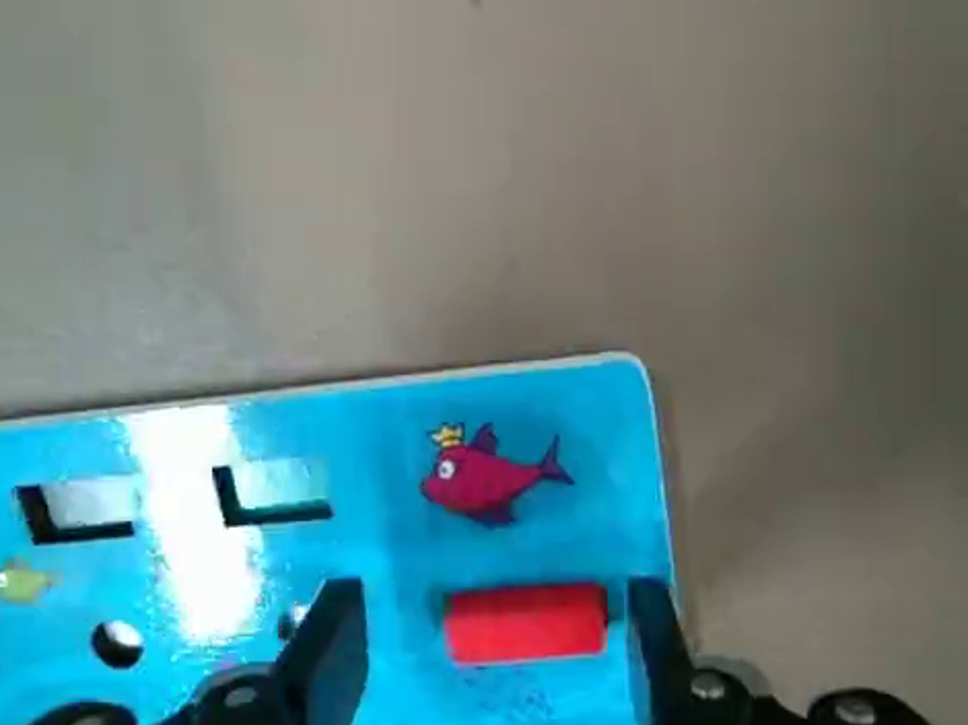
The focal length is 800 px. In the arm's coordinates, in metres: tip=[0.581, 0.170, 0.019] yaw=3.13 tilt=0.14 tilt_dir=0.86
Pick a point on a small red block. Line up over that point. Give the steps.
Small red block: pixel (544, 620)
Spot straight below the gripper: (506, 583)
Error right in the picture ~ 0.008 m
Error up in the picture ~ -0.006 m
Picture right, in the arm's axes = (cos(yaw), sin(yaw)) = (cos(3.13), sin(3.13)) = (-1.000, 0.012)
Picture up, in the arm's axes = (-sin(yaw), cos(yaw)) = (-0.012, -1.000)
Move = error right * picture right + error up * picture up = 0.008 * (-1.000, 0.012) + (-0.006) * (-0.012, -1.000) = (-0.008, 0.006) m
New position = tip + move = (0.581, 0.170) + (-0.008, 0.006) = (0.573, 0.176) m
Distance to move = sqrt((-0.008)**2 + 0.006**2) = 0.010 m
Already lined up (within 0.02 m)? 0.010 < 0.02, so yes
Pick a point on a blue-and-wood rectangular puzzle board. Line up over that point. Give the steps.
Blue-and-wood rectangular puzzle board: pixel (145, 555)
Spot straight below the gripper: (506, 583)
Error right in the picture ~ -0.079 m
Error up in the picture ~ 0.003 m
Picture right, in the arm's axes = (cos(yaw), sin(yaw)) = (cos(3.13), sin(3.13)) = (-1.000, 0.012)
Picture up, in the arm's axes = (-sin(yaw), cos(yaw)) = (-0.012, -1.000)
Move = error right * picture right + error up * picture up = -0.079 * (-1.000, 0.012) + 0.003 * (-0.012, -1.000) = (0.079, -0.004) m
New position = tip + move = (0.581, 0.170) + (0.079, -0.004) = (0.660, 0.166) m
Distance to move = sqrt(0.079**2 + (-0.004)**2) = 0.079 m
Already lined up (within 0.02 m)? 0.079 >= 0.02, so no
